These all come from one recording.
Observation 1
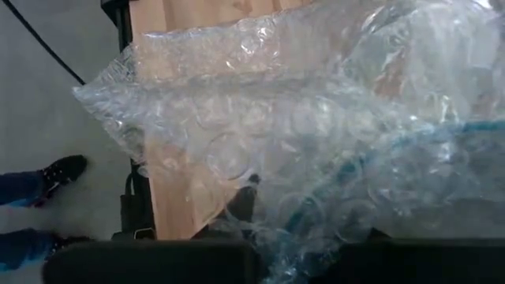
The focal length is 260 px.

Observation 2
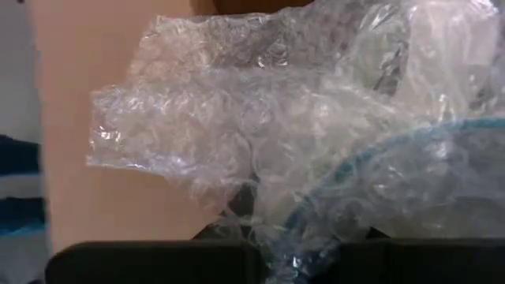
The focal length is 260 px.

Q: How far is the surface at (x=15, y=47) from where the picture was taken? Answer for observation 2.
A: Approximately 1.37 meters.
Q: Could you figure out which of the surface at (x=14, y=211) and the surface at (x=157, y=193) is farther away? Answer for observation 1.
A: The farther one is the surface at (x=14, y=211).
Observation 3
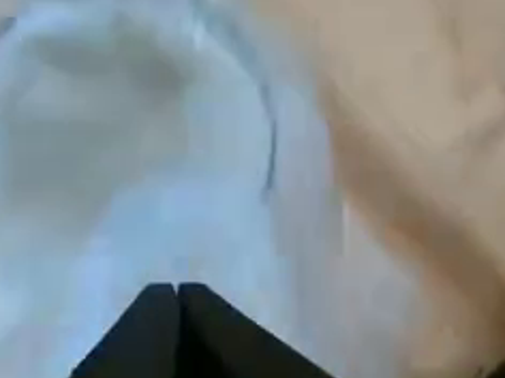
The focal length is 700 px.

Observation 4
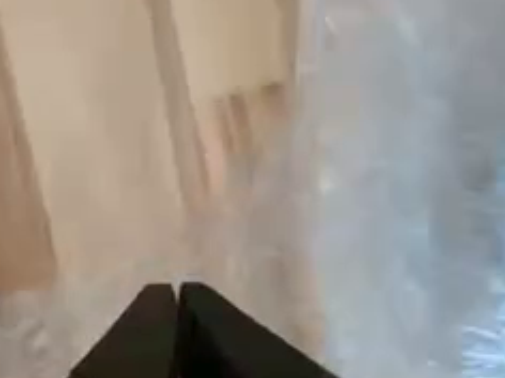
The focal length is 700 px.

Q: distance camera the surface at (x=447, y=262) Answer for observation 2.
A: Close to 0.04 meters.
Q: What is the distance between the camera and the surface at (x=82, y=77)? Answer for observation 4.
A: I'd estimate 0.17 meters.
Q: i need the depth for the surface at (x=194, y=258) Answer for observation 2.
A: I'd estimate 0.03 meters.
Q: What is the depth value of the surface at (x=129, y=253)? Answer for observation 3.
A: The depth is 0.27 meters.
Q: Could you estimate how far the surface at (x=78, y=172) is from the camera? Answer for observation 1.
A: Roughly 1.08 meters.
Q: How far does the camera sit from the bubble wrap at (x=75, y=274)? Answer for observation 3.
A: About 0.27 meters.
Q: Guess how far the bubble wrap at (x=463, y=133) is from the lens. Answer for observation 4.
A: Roughly 0.22 meters.
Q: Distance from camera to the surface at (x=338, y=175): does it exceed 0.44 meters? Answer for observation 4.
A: No.
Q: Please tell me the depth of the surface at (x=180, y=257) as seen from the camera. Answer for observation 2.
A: Close to 0.03 meters.
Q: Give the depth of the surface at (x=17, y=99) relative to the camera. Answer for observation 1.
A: Approximately 1.21 meters.
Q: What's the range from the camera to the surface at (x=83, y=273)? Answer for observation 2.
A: Maybe 0.04 meters.
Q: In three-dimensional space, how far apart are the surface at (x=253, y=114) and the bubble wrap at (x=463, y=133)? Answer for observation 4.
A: It comes to 0.07 meters.
